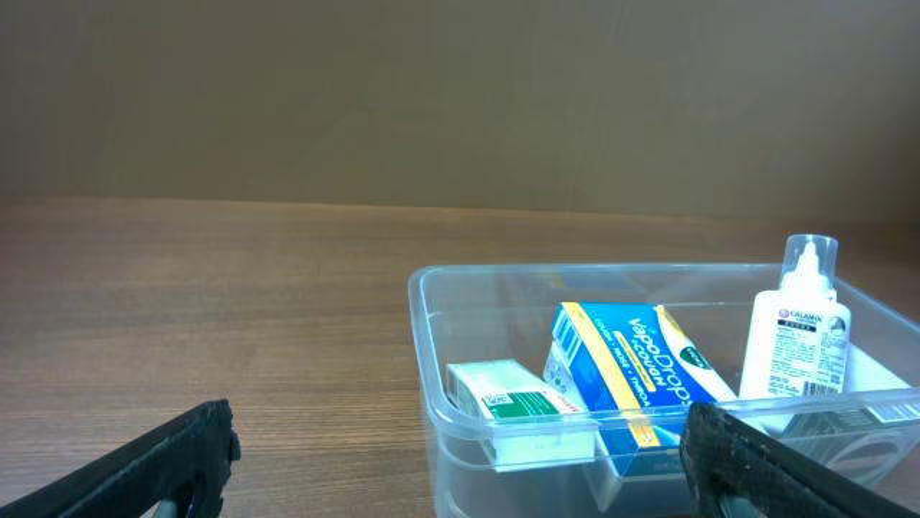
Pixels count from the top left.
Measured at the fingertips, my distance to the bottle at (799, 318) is 12 in.
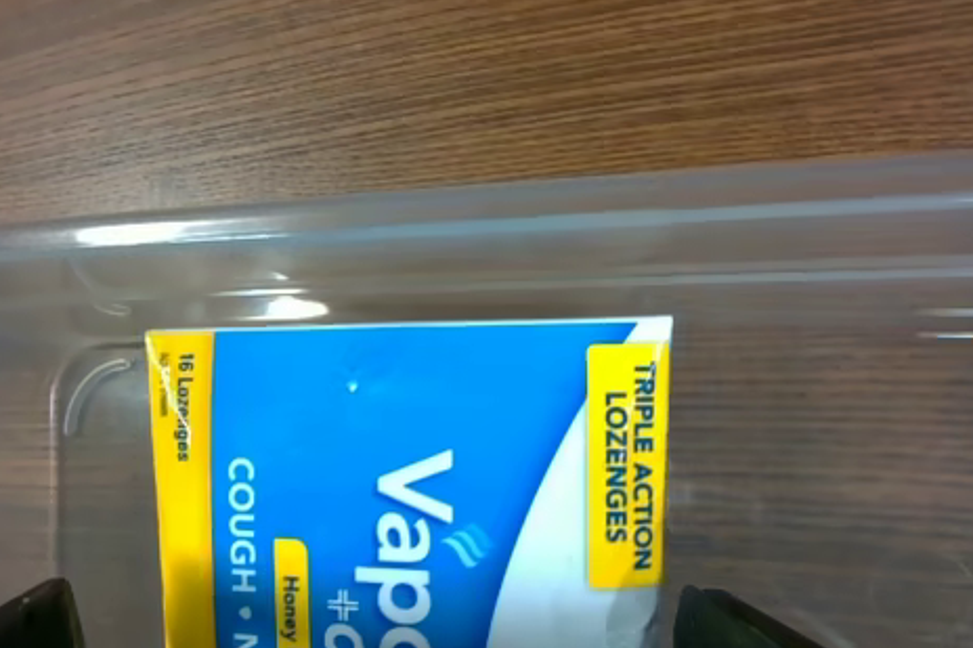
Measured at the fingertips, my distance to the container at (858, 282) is 5 in.
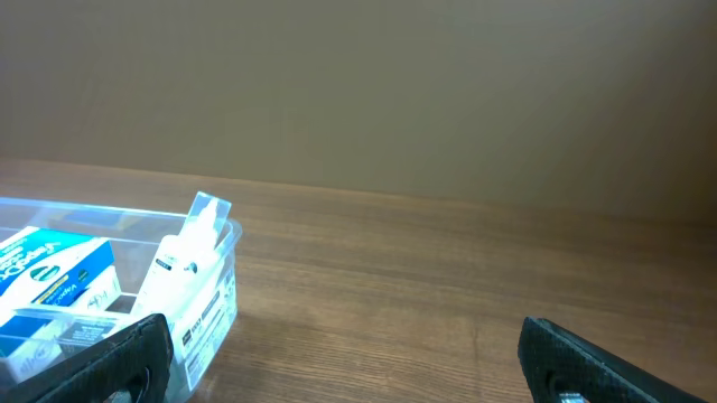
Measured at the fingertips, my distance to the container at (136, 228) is 12 in.
